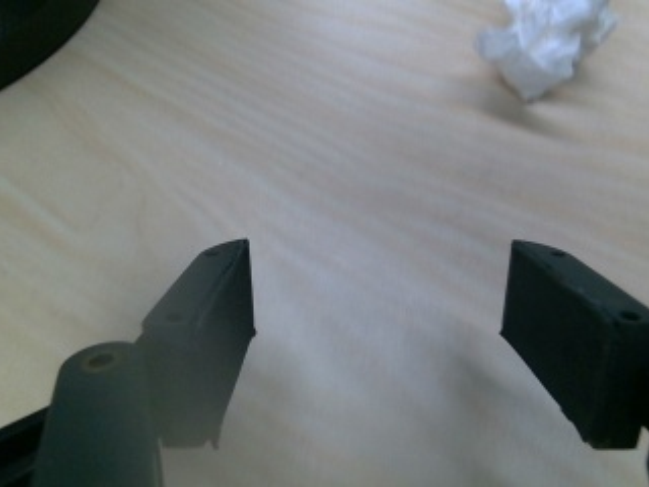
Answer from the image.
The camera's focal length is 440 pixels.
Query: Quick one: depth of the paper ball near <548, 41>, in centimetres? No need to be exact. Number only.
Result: 15
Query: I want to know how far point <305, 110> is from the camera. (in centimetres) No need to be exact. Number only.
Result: 17
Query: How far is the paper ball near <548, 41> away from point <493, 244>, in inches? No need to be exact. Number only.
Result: 3
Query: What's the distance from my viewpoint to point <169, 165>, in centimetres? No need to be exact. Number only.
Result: 16
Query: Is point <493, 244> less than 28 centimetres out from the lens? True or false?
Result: true
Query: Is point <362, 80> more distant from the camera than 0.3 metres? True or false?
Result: false
